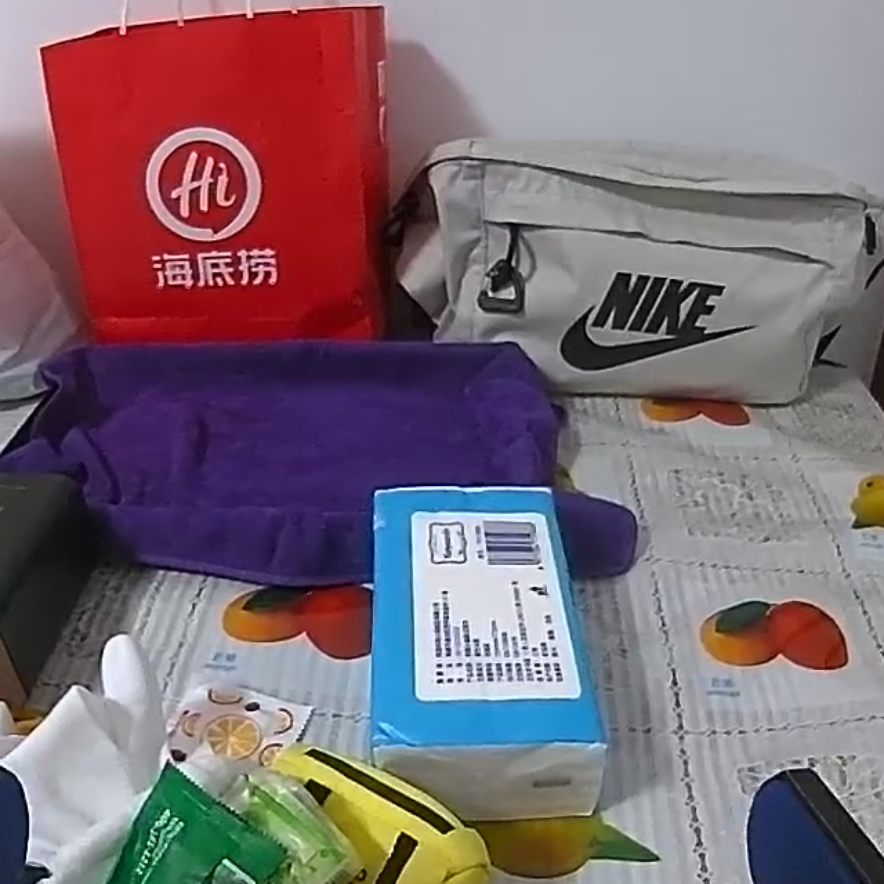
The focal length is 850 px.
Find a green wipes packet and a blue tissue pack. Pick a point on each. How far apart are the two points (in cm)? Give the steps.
Green wipes packet: pixel (191, 862), depth ≈ 26.6 cm
Blue tissue pack: pixel (482, 687), depth ≈ 32.2 cm
Difference in the image plane ≈ 11.5 cm
Depth difference = 32.2 - 26.6 = 5.6 cm
Total distance = √(difference in the image plane² + depth difference²) = √(11.5² + 5.6²) = 12.8 cm
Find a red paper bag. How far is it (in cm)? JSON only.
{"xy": [221, 151], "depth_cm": 54.1}
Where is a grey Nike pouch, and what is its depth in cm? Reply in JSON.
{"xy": [644, 270], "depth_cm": 55.6}
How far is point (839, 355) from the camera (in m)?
0.732
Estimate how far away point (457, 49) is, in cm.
60.3
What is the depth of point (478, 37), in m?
0.596
